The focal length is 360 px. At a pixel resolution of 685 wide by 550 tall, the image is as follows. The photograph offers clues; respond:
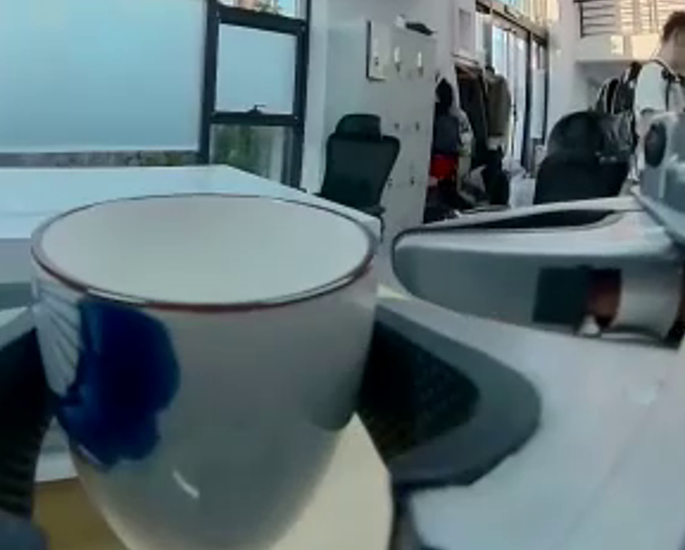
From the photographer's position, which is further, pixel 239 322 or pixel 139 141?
pixel 139 141

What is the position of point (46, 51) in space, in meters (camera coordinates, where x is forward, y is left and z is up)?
(1.304, 1.668, 1.233)

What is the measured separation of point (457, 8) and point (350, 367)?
3977 mm

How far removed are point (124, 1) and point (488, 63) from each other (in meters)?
3.641

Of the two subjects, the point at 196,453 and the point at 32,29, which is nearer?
the point at 196,453

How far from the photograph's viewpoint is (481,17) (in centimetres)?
331.6

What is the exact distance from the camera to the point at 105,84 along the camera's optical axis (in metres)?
1.633

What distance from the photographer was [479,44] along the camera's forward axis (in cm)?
338.3

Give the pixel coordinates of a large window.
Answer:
(63, 46)

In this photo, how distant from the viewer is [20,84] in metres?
1.287

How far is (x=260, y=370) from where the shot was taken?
77 mm

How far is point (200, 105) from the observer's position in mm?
2097

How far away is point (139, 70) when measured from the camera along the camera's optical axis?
1730 millimetres

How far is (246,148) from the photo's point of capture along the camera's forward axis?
2.439 m

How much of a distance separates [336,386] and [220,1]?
104.01 inches

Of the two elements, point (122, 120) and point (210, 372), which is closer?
point (210, 372)

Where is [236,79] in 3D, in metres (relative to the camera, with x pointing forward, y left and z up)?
(2.178, 0.665, 1.334)

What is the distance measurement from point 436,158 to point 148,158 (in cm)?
228.9
